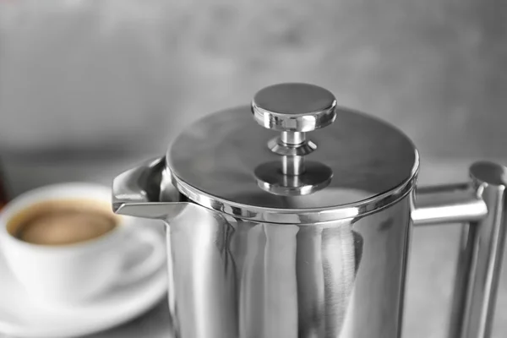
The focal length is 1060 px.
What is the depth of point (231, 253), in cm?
42.6
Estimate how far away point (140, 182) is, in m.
0.458
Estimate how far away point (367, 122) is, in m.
0.473
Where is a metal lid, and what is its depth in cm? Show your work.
Pixel: (293, 158)
Edge pixels: (166, 156), (418, 161)
Size in the image = √((418 - 166)² + (161 - 156)²) = 252 px
True size ≈ 10.3 cm
Distance = focal length · true size / size in the image = 1060 · 10.3 / 252 = 43.3 cm
